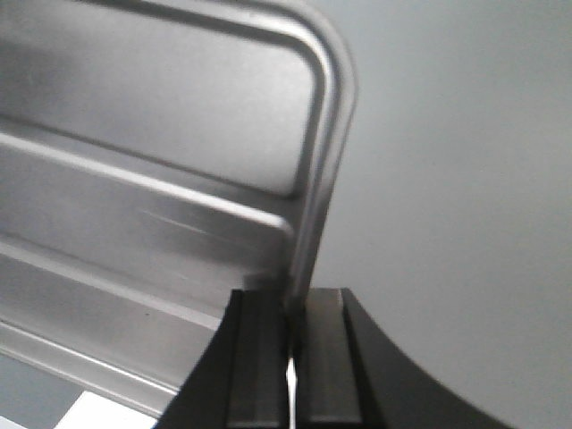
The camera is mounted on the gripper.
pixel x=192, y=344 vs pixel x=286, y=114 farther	pixel x=192, y=344
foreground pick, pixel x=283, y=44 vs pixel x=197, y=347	pixel x=283, y=44
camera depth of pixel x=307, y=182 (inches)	4.5
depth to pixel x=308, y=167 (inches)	4.5
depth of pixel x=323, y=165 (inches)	4.3
